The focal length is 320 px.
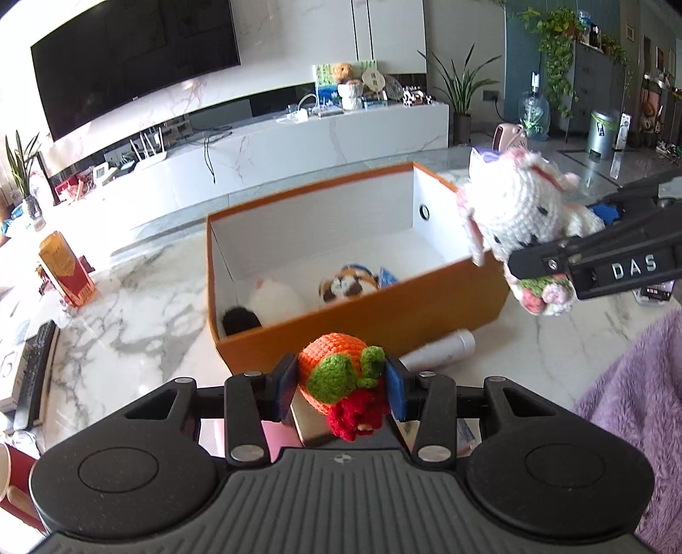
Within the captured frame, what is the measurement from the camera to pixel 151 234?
1455 millimetres

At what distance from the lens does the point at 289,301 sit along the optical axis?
31.0 centimetres

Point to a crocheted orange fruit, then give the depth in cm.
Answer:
[330,362], 12.2 cm

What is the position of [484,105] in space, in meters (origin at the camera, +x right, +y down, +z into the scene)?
(1.114, -1.402, 2.029)

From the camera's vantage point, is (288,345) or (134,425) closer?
(134,425)

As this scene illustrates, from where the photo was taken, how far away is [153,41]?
105.0cm

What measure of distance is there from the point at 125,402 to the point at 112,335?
136 millimetres

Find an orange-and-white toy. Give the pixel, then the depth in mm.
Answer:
[348, 286], 316 mm

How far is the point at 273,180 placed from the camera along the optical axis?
1682 mm

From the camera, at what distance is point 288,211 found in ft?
1.30

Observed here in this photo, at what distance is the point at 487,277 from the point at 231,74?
179.5cm

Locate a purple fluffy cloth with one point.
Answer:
(635, 409)

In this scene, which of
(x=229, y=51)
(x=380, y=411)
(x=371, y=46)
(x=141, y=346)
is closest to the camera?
(x=380, y=411)

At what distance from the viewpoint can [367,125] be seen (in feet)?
5.41

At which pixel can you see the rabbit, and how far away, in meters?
(520,205), 0.141 meters

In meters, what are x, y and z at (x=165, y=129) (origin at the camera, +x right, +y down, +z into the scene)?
(-1.011, -0.888, 1.462)

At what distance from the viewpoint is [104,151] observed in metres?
1.39

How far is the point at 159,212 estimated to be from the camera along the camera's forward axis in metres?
1.55

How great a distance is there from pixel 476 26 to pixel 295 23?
51.49 inches

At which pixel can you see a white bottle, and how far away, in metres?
[441,350], 0.281 metres

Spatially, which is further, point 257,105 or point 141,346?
point 257,105

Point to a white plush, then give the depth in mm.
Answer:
(277, 298), 309 mm

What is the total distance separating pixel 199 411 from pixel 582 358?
1.255 ft
